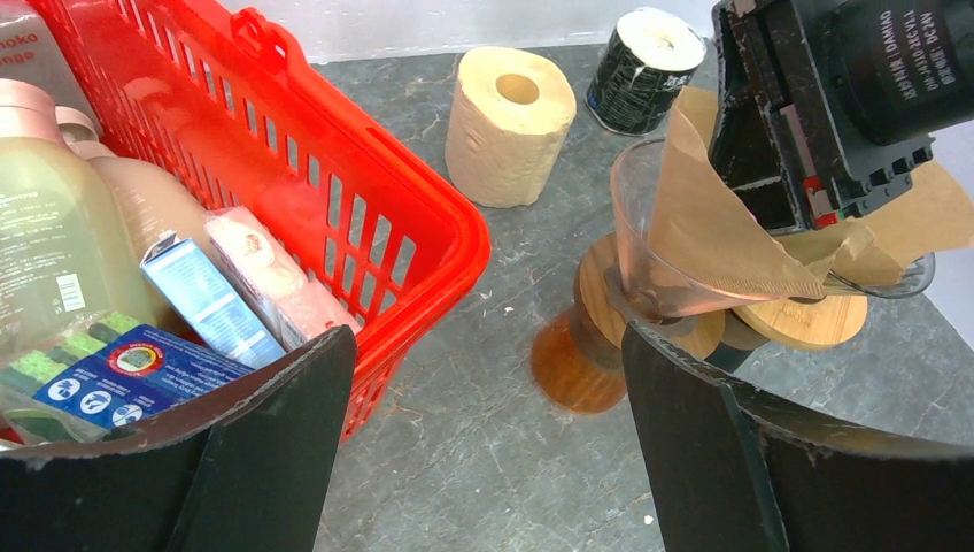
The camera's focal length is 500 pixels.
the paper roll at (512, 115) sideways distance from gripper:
Right 2 cm.
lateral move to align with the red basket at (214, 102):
Left 15 cm.
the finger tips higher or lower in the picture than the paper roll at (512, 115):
Lower.
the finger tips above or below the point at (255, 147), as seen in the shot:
Below.
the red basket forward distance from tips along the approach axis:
16 cm.
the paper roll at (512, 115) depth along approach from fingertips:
30 cm.
